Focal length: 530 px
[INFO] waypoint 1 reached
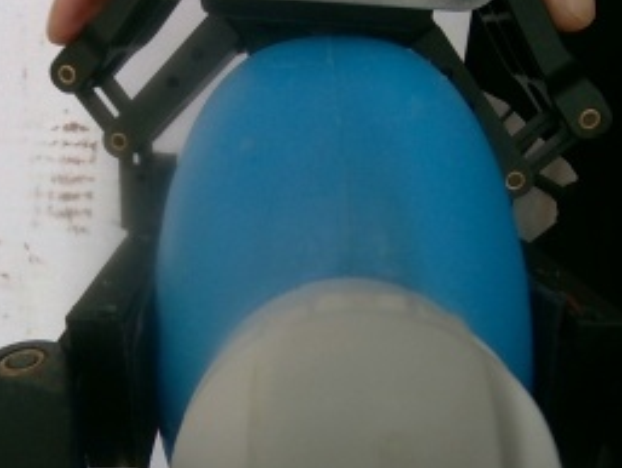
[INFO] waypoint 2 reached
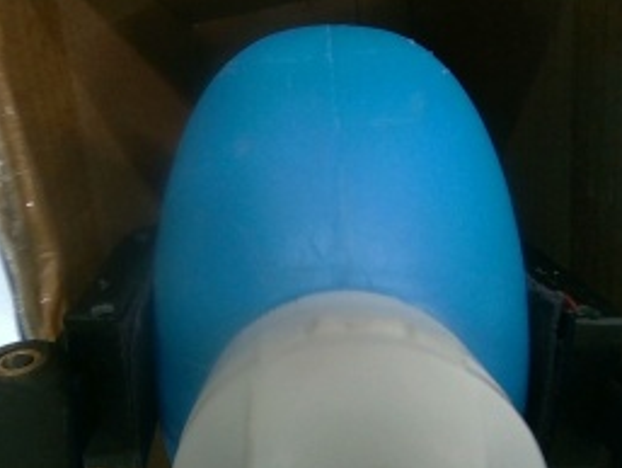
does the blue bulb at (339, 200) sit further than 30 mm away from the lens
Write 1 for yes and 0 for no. 1
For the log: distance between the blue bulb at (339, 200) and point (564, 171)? 43 mm
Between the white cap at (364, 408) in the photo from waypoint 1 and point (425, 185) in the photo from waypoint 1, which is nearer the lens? the white cap at (364, 408) in the photo from waypoint 1
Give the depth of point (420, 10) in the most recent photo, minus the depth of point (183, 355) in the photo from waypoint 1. 134 mm
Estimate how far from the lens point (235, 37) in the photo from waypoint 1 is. 132 mm
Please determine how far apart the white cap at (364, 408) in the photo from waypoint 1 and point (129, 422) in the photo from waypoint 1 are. 37 mm
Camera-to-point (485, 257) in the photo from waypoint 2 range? 75 mm
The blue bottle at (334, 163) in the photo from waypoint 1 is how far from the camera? 70 mm
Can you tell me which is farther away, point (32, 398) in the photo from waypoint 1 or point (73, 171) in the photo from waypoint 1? point (73, 171) in the photo from waypoint 1
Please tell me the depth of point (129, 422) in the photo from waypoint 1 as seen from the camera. 70 mm
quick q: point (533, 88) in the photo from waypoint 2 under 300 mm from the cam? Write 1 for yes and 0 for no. 1
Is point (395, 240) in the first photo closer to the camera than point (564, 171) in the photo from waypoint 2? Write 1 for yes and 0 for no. 1
